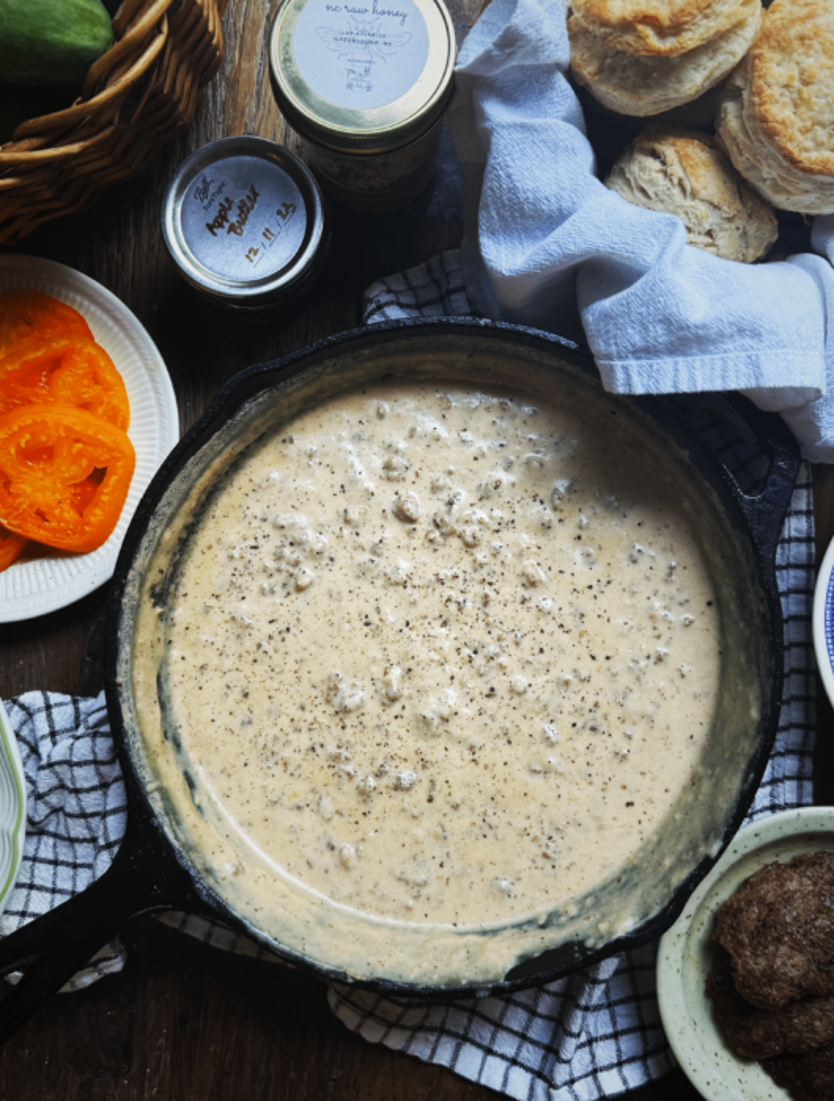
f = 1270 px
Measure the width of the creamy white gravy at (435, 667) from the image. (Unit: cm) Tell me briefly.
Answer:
The creamy white gravy at (435, 667): about 26.9 cm.
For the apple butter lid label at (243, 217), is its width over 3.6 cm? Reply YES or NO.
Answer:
YES
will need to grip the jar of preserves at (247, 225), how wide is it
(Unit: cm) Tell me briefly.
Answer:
About 7.2 cm.
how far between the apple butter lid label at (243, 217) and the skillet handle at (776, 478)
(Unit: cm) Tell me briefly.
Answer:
Just about 26.1 cm.
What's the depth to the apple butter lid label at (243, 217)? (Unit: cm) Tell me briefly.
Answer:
Approximately 57.0 cm.
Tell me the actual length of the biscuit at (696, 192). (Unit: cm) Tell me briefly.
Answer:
I'd put the biscuit at (696, 192) at 7.3 cm.
